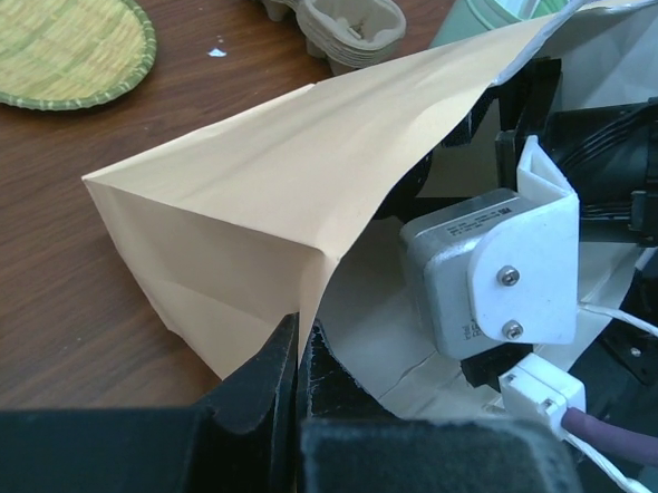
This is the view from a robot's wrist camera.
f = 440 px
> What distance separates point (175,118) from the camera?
Estimated at 42.2 centimetres.
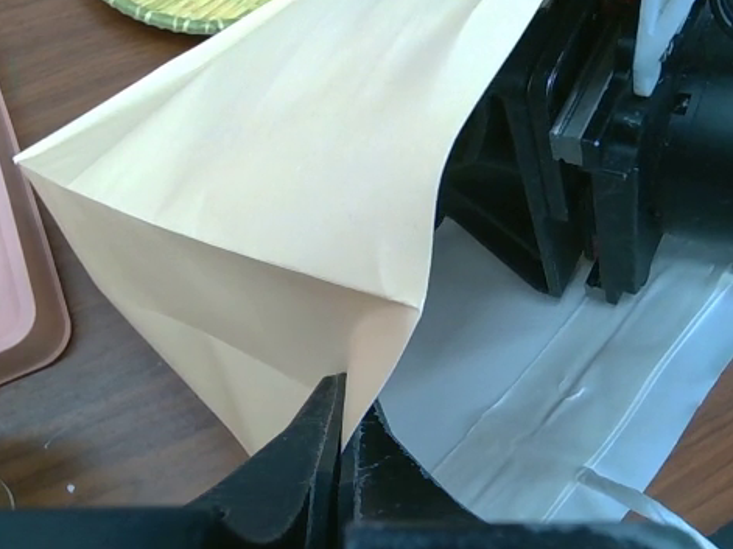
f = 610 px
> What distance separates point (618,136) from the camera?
Estimated at 11.9 centimetres.
